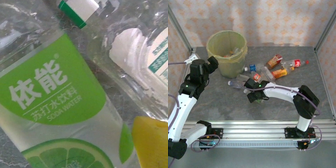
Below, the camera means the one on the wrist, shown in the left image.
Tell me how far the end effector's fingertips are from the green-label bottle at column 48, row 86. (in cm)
Around 2.6 centimetres, I'd say.
